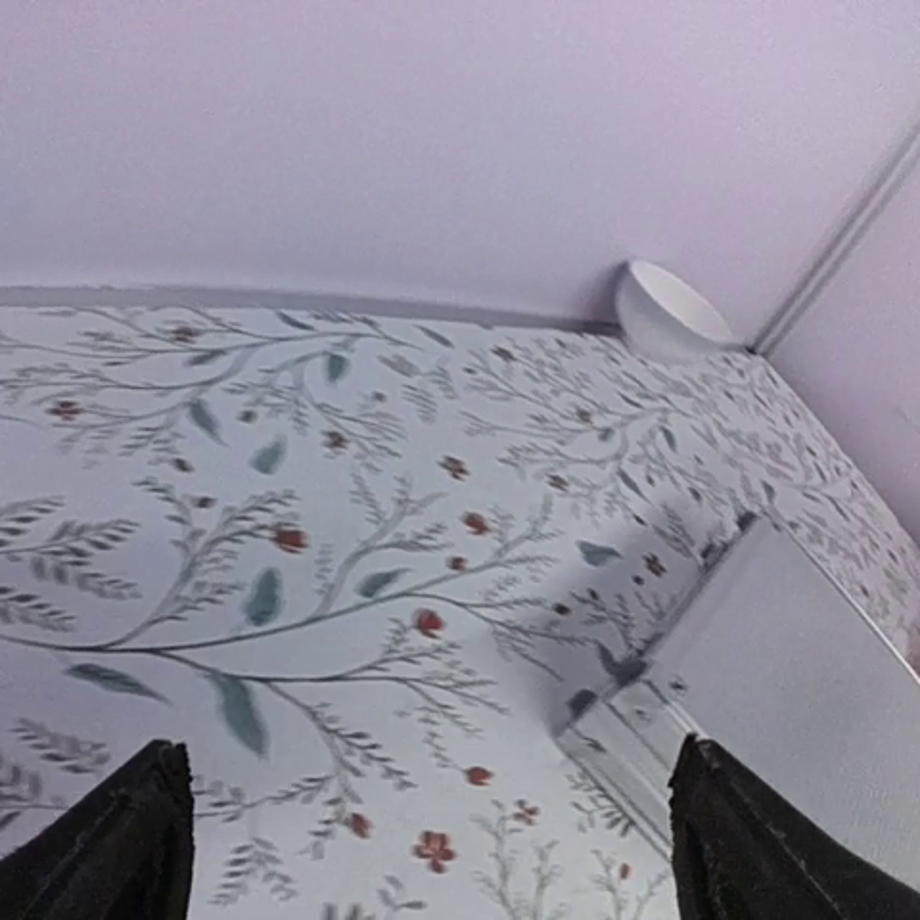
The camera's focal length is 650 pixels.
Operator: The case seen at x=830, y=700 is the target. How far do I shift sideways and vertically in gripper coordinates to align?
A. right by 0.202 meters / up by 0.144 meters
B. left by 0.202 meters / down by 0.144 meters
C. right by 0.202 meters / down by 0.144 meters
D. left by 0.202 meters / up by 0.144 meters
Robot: C.
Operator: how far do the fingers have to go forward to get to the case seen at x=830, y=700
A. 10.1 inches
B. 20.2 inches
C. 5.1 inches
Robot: C.
